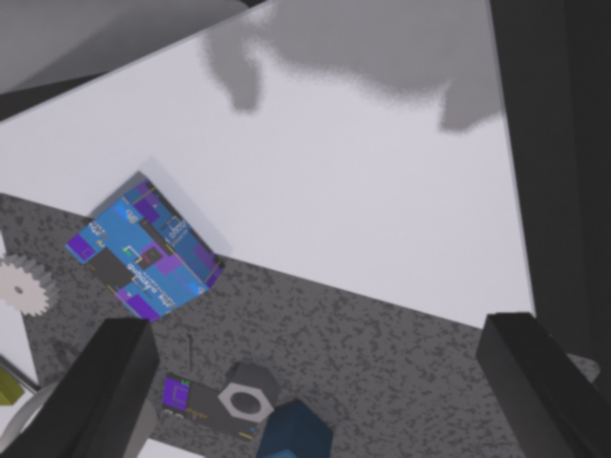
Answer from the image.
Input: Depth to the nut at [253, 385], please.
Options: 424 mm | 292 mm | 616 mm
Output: 292 mm
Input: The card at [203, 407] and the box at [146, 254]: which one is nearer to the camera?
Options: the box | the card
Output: the box
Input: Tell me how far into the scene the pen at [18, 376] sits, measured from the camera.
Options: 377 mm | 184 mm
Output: 377 mm
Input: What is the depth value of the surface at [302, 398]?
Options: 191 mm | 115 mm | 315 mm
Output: 315 mm
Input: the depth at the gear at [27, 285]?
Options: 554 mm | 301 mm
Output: 301 mm
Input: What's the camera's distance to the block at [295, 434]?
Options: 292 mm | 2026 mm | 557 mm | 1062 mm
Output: 292 mm
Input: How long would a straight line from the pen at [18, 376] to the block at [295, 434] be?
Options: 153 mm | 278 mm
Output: 278 mm
